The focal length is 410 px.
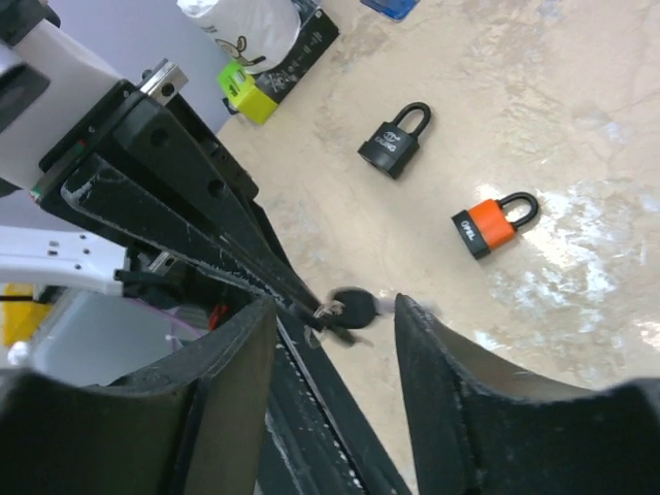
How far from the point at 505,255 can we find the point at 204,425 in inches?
13.71

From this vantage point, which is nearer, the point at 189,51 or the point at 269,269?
the point at 269,269

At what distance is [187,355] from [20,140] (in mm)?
122

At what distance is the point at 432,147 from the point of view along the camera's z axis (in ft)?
1.453

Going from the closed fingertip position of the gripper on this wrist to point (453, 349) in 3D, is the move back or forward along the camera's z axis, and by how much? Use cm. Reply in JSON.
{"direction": "back", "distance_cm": 5.9}

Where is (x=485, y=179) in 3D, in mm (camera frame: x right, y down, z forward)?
(145, -73, 399)

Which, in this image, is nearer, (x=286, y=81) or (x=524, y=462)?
(x=524, y=462)

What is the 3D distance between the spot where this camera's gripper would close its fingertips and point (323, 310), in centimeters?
3.8

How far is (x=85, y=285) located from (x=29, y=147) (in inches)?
12.63

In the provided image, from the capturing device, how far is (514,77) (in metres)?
0.411

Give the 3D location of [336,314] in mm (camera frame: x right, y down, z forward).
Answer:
(-1, 27, 184)

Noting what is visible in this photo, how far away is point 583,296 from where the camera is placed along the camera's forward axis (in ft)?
1.066

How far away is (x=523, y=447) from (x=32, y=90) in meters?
0.179

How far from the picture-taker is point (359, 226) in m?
0.470

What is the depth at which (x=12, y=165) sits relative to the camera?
152 mm

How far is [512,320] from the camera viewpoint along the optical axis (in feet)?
1.152

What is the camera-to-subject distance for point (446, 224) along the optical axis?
410 millimetres

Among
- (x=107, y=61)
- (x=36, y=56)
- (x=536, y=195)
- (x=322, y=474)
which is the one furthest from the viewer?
(x=107, y=61)

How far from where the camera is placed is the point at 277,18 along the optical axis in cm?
52.3

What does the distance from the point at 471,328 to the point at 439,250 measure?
8.4cm

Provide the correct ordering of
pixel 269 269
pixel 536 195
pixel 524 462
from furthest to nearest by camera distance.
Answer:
1. pixel 536 195
2. pixel 269 269
3. pixel 524 462

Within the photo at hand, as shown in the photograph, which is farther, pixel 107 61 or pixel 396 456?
pixel 107 61

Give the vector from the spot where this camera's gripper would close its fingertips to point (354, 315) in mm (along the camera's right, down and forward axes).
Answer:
(9, 10, 34)

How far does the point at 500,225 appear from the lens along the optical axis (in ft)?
1.176

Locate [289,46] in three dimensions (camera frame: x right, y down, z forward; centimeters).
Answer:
(-6.7, -28.2, 54.9)

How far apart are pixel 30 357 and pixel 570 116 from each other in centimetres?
106.6

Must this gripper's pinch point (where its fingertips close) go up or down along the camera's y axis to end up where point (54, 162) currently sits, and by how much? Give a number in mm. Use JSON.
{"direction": "up", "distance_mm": 54}
